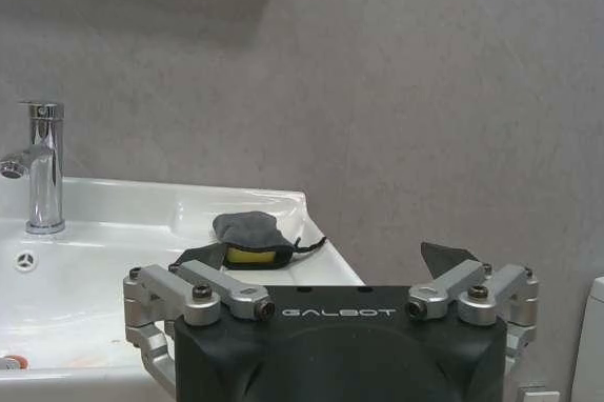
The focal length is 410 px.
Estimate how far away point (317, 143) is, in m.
0.764
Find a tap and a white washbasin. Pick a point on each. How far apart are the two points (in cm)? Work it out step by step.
Tap: at (39, 162), depth ≈ 58.3 cm
White washbasin: at (48, 289), depth ≈ 55.8 cm
Gap in the image plane ≈ 17.7 cm
Depth gap = 58.3 - 55.8 = 2.5 cm
Straight-line distance = √(gap in the image plane² + depth gap²) = √(17.7² + 2.5²) = 17.9 cm
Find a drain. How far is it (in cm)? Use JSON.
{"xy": [25, 260], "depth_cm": 55.8}
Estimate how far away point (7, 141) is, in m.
0.653
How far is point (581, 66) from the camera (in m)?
0.865
